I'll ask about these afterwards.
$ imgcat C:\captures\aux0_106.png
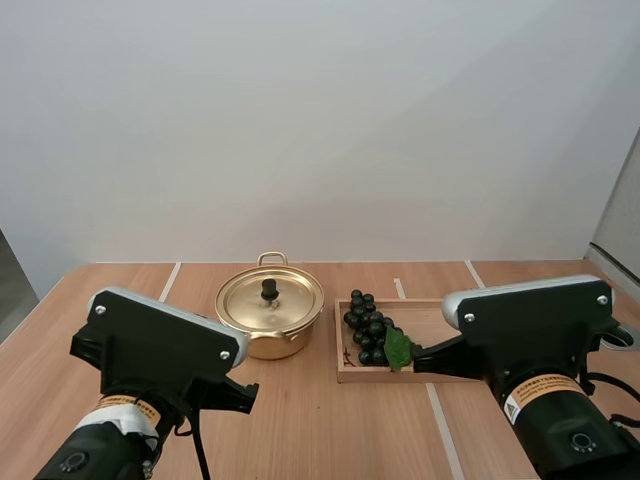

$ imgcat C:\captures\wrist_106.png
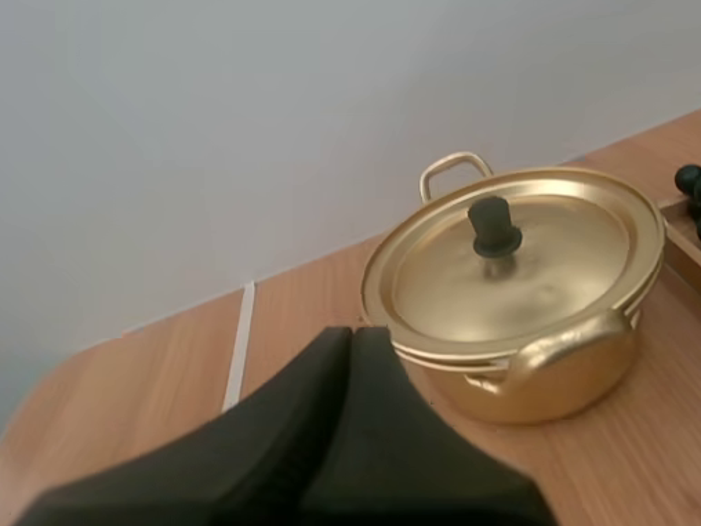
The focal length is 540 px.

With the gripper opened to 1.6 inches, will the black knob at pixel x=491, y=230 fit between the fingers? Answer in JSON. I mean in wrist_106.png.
{"value": true}

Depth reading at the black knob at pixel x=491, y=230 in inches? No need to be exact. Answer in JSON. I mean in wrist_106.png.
{"value_in": 11}

